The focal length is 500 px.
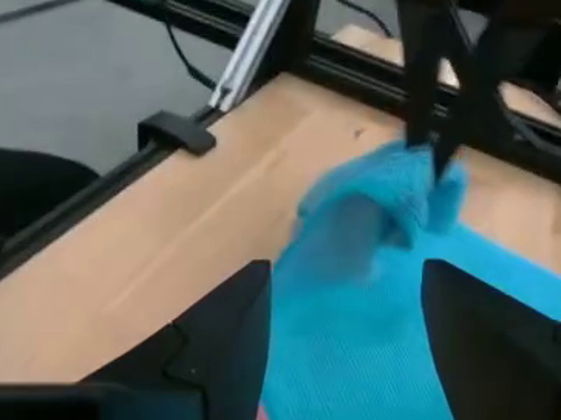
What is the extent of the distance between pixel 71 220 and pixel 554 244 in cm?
35.3

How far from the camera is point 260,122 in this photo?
1.460 ft

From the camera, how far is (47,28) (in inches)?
82.52

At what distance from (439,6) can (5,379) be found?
25.0 centimetres

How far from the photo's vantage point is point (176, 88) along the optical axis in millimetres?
1895

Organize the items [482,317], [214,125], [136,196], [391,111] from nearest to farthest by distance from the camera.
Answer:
[482,317] < [136,196] < [214,125] < [391,111]

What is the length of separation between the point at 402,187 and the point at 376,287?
0.496ft

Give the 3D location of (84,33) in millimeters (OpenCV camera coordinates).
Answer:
(-820, -744, 2116)

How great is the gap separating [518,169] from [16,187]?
41.3 centimetres

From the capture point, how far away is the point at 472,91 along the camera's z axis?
0.146m

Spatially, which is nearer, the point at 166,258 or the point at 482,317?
the point at 482,317

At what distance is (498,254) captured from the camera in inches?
13.48

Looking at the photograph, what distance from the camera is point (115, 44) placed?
2088 mm

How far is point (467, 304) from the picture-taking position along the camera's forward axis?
8.3cm

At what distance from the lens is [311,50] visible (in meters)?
0.520

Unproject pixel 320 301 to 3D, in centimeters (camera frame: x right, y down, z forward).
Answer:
(2.3, 5.2, 28.4)

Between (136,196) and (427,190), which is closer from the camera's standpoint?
(427,190)

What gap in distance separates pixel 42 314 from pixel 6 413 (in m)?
0.266

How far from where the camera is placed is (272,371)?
0.841 feet

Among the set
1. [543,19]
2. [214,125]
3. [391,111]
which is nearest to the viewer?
[543,19]

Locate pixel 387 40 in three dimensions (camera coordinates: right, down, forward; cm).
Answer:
(13.4, -21.2, 61.2)

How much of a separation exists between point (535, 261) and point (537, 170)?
0.123 m

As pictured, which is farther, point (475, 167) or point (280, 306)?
point (475, 167)
